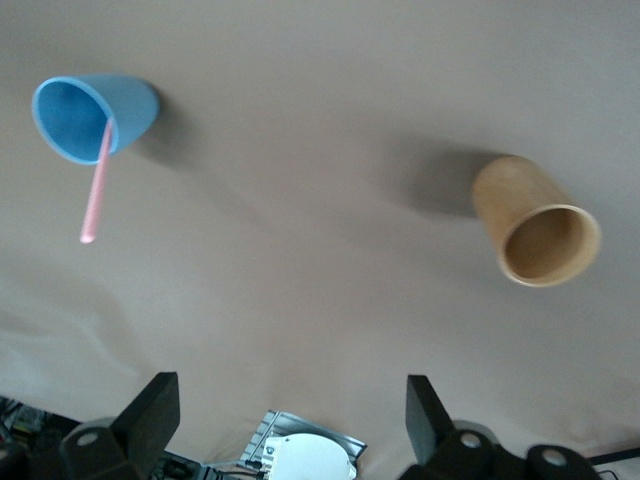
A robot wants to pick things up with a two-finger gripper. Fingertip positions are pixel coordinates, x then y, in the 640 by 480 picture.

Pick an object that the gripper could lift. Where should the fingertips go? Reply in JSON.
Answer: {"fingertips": [[491, 256], [585, 204]]}

